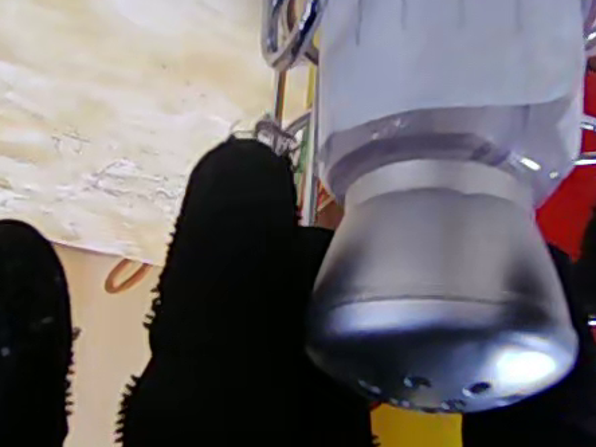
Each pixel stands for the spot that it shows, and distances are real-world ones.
How far does the point at (426, 332) sit from the point at (506, 63)?
~39 millimeters
how far past the point at (400, 368) is the point at (78, 116), depth-wise
~161 millimeters
Estimate the camera's range to the point at (506, 63).
~99 millimeters
